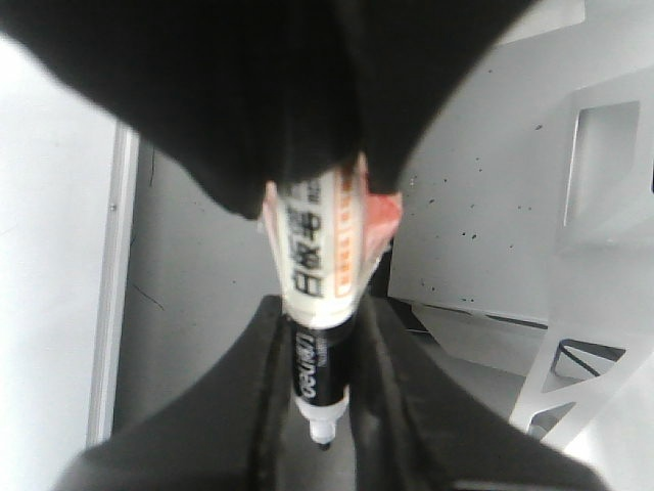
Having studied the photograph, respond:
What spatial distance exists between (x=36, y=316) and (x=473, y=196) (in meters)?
0.49

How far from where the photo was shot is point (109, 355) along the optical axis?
341 mm

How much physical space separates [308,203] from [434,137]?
0.68 metres

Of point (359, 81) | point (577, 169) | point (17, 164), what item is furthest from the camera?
point (577, 169)

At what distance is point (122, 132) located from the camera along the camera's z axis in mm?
335

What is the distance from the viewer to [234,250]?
1.01 meters

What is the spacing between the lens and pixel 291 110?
70mm

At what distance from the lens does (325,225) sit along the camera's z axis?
0.09 m

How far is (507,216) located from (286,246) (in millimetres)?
512

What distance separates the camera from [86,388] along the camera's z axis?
0.33 meters

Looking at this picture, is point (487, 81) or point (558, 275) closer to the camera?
point (558, 275)

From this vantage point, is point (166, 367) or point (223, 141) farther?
point (166, 367)

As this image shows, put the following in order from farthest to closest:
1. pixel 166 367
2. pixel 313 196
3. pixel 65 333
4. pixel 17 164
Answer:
pixel 166 367, pixel 65 333, pixel 17 164, pixel 313 196

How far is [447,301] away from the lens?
0.66 metres

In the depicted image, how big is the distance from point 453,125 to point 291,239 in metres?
0.64

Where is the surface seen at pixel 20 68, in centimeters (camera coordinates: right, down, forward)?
(-16.4, -8.3, 27.0)

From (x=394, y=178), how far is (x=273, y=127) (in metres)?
0.02

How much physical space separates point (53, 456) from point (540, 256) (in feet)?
1.46

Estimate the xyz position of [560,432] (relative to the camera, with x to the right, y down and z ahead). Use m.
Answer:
(0.152, 0.137, 0.331)

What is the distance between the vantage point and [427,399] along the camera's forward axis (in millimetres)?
78

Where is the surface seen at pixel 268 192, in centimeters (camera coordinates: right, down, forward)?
(-1.1, -0.5, 8.8)

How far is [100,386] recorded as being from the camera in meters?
0.34

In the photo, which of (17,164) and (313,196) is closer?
(313,196)
